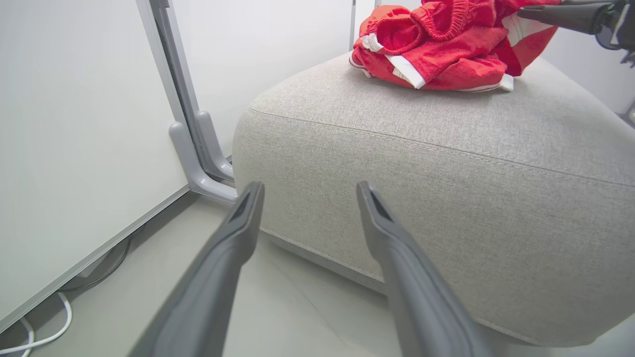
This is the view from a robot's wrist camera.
[INFO] greater camera distance (the spot at pixel [570, 174], the spot at pixel [280, 218]): spot at pixel [280, 218]
[INFO] estimated depth of the spot at pixel [83, 245] (metres): 0.44
[INFO] the spot at pixel [567, 181] distance to camera (metres): 0.21
[INFO] real distance the spot at pixel [570, 174] to the spot at pixel [359, 344] (metres): 0.38
[INFO] less depth (the spot at pixel [359, 344] vs the spot at pixel [340, 231]): spot at pixel [340, 231]
[INFO] the spot at pixel [455, 75] depth value (metres): 0.28
